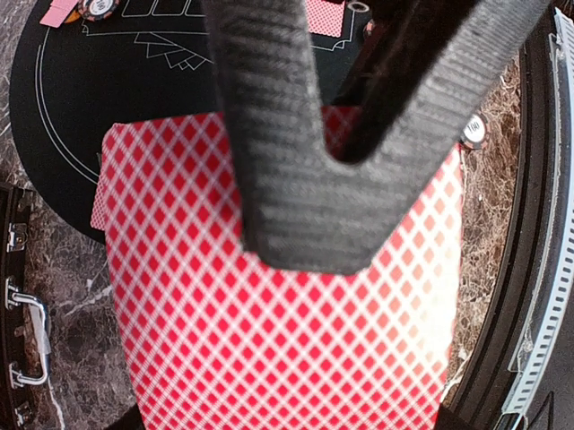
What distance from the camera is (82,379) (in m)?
0.23

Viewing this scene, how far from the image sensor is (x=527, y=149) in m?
0.23

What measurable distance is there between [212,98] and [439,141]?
23.0cm

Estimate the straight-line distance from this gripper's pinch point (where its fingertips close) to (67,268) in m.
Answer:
0.24

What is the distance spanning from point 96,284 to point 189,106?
6.80 inches

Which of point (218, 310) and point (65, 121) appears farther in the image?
point (65, 121)

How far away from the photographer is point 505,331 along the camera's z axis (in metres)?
0.23

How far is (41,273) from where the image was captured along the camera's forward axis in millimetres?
232

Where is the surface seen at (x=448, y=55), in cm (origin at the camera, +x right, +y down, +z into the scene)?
(2.0, -1.9, 2.9)

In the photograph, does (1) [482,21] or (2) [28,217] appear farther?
(2) [28,217]

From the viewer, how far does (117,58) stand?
0.765ft

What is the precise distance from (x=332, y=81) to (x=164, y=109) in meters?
0.14

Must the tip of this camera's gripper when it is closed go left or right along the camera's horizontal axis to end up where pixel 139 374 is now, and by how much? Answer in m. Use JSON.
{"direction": "left", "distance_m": 0.030}

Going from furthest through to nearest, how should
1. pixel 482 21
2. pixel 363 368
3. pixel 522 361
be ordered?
pixel 522 361, pixel 363 368, pixel 482 21

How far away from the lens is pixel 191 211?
0.152 feet

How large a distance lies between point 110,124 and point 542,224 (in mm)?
422

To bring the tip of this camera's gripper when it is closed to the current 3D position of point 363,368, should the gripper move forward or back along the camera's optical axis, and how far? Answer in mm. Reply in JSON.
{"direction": "back", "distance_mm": 46}

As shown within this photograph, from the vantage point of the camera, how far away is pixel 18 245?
214 millimetres

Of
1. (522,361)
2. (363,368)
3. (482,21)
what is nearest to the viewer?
(482,21)

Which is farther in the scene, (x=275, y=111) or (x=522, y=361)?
(x=522, y=361)

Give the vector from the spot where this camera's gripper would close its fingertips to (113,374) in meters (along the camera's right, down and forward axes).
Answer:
(-0.156, 0.092, 0.139)

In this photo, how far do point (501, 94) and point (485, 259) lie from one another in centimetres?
16.5

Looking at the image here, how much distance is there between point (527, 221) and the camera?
0.23 metres

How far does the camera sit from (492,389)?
0.23 metres

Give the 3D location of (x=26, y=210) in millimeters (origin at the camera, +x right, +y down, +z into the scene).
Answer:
(-242, -5, 225)

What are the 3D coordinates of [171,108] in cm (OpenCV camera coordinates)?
(-8.8, -8.8, 23.2)
